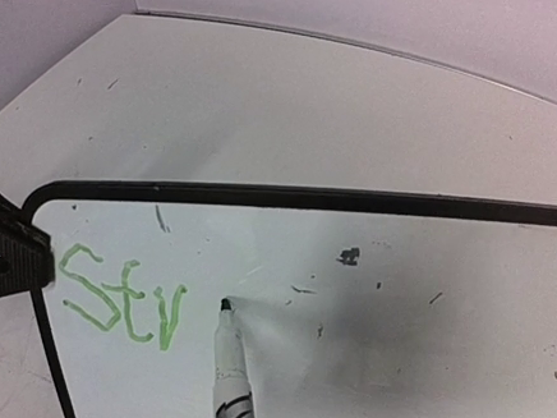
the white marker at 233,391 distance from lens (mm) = 101
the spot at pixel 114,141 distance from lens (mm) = 465
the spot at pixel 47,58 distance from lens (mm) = 604
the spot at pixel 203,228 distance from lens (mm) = 133
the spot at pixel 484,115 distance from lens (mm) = 458
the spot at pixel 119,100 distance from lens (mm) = 517
